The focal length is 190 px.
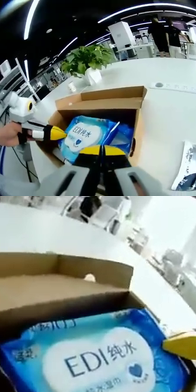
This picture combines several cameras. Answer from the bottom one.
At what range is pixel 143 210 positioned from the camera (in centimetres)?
541.8

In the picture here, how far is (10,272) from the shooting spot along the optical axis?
265 millimetres

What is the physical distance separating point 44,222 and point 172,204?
5.53 m

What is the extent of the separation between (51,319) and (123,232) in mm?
4541

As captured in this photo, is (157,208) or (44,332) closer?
(44,332)

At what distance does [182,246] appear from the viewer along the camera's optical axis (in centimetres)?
471.9

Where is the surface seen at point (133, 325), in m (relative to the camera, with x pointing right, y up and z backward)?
(0.039, -0.032, -0.199)

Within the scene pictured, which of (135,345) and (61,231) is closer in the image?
(135,345)

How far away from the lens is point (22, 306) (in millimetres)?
132

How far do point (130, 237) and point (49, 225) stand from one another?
4452mm

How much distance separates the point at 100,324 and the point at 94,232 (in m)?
0.88

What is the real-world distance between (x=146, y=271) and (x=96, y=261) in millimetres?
594

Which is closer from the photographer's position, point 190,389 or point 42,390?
point 42,390

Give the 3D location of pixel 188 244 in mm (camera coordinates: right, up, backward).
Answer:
(2604, 1457, -4615)

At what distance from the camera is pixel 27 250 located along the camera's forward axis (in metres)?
0.41

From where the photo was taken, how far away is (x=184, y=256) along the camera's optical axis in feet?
13.21

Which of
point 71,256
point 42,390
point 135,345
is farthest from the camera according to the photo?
point 71,256

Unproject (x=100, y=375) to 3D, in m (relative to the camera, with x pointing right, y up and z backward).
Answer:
(0.004, -0.063, -0.138)

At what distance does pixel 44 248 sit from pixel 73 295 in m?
0.33

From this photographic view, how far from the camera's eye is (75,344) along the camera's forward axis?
0.498 feet

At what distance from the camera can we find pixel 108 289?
0.24m

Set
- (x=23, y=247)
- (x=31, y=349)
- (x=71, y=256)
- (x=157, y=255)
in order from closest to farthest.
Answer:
(x=31, y=349)
(x=71, y=256)
(x=23, y=247)
(x=157, y=255)

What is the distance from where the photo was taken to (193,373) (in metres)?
0.20
